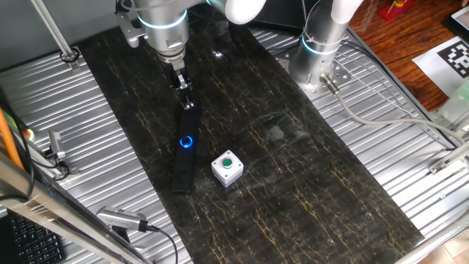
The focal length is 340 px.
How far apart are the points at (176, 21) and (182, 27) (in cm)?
2.7
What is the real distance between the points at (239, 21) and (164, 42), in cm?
17.5
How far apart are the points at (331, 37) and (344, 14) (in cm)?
9.1
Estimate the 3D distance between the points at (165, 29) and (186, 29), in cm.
6.0
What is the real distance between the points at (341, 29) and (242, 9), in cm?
48.9
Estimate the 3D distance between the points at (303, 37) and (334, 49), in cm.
10.5
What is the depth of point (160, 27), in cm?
68.6
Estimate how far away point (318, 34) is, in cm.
101.9
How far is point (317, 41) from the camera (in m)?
1.042
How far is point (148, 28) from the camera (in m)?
0.699
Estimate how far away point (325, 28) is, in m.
0.989
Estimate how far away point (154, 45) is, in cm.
73.7
